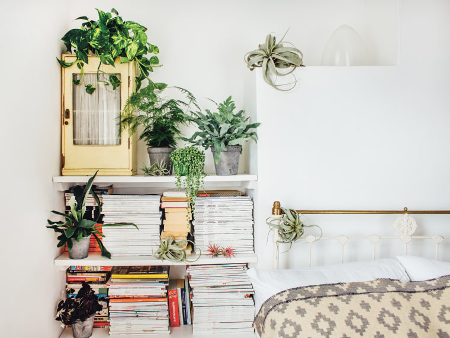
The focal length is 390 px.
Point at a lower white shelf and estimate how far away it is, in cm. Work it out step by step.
Pixel: (146, 259)
Edge pixels: (54, 263), (256, 259)
Span in the image = sqrt((256 - 54)^2 + (263 - 259)^2) = 202 px
Actual span: about 98.4 cm
Depth = focal length * actual span / span in the image = 390 * 98.4 / 202 = 190.0 cm
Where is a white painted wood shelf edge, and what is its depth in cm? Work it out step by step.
Pixel: (158, 181)
Edge pixels: (53, 181), (256, 181)
Span in the image = 256 - 53 = 203 px
Actual span: about 99.5 cm
Depth = focal length * actual span / span in the image = 390 * 99.5 / 203 = 191.2 cm
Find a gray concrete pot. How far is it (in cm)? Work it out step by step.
Pixel: (227, 160)
Edge pixels: (219, 174), (236, 145)
Span in the image = sqrt((236 - 219)^2 + (174 - 145)^2) = 34 px
Actual span: about 16.6 cm
Depth = focal length * actual span / span in the image = 390 * 16.6 / 34 = 190.4 cm
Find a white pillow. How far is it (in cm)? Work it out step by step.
Pixel: (321, 276)
Edge pixels: (253, 284), (402, 266)
Span in the image = sqrt((402 - 253)^2 + (284 - 266)^2) = 150 px
Actual span: about 66.0 cm
Depth = focal length * actual span / span in the image = 390 * 66.0 / 150 = 171.6 cm
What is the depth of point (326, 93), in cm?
189.3
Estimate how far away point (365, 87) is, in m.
1.900
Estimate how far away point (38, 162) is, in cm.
175.1
